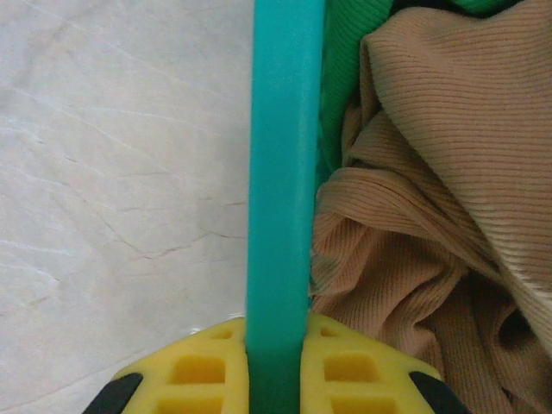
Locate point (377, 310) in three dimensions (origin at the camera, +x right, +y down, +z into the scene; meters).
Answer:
(0.038, 0.036, 0.120)

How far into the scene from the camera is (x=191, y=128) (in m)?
0.165

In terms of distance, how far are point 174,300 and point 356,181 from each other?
0.121 m

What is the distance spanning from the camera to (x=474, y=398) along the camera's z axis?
11.4 centimetres

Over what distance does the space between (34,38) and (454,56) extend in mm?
174

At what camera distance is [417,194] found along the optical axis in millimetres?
103

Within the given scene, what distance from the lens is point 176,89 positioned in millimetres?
162

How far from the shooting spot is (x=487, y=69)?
0.093 metres

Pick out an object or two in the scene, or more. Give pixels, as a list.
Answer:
- teal mesh basket (280, 172)

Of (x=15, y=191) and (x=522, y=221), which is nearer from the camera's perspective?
(x=522, y=221)

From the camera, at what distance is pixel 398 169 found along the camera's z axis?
106 millimetres

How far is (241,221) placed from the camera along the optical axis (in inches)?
6.86

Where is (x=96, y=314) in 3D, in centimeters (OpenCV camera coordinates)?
(-9.2, 5.6, 17.7)

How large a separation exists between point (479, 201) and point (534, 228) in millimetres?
13

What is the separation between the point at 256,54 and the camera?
0.197ft

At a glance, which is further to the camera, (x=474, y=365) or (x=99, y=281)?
(x=99, y=281)

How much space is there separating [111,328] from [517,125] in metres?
0.194

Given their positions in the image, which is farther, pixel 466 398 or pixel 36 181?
pixel 36 181
